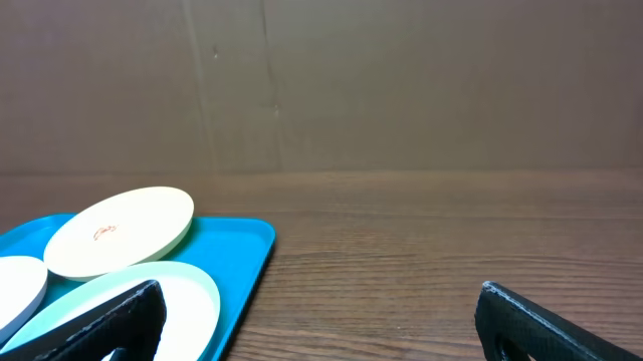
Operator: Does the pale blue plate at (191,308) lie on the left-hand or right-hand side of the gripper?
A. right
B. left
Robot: B
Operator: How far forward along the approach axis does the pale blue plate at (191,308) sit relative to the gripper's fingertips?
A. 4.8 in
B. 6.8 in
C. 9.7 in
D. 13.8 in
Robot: B
